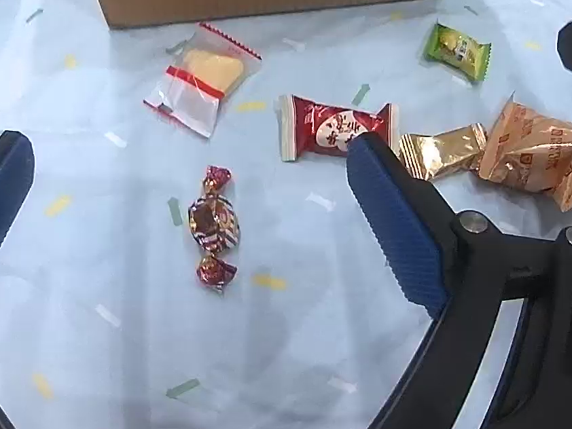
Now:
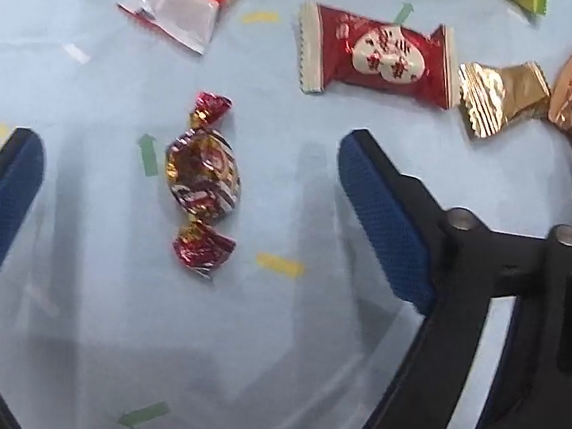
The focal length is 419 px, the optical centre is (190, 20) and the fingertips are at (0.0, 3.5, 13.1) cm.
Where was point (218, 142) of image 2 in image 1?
[223, 203]
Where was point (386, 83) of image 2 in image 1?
[343, 153]
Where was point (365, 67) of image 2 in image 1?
[326, 143]
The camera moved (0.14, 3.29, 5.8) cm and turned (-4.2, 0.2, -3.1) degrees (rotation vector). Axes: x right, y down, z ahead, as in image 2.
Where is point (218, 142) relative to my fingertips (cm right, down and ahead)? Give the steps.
In image 1: (223, 203)
Lens distortion: too large to triangulate
Depth ≈ 12.3 cm
Right of the camera = (x - centre x) * depth / focal length = (218 - 190) * 12.3 / 419 = 0.8 cm
Down from the camera = (y - centre y) * depth / focal length = (142 - 20) * 12.3 / 419 = 3.6 cm
From the fingertips = (right, down, depth) - fingertips = (0.8, 3.6, 12.3) - (0.0, 3.5, 13.1) = (0.8, 0.1, -0.8) cm
Would the fingertips close on that exact spot? yes
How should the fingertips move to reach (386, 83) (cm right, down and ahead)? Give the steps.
In image 1: (343, 153)
Lens distortion: noticeable, but triangulation still works here
With the camera's turn undone = (343, 153) rotated by (4.2, -0.2, 3.1) degrees = (332, 128)
Disparity in x = 332 - 386 = -54 px
Pixels from centre = 332 - 190 = 142 px
Depth = (focal length * move right - pixels from centre * move ahead) / disparity = (419 * 0.14 - 142 * 5.8) / (-54) = (58.66 - 823.6) / (-54) = -764.94 / (-54) = 14.2 cm
Right of the camera ≈ 7.3 cm
Down from the camera ≈ 2.4 cm
From the fingertips = (right, down, depth) - fingertips = (7.3, 2.4, 14.2) - (0.0, 3.5, 13.1) = (7.3, -1.1, 1.1) cm
Would the fingertips close on that exact spot? no
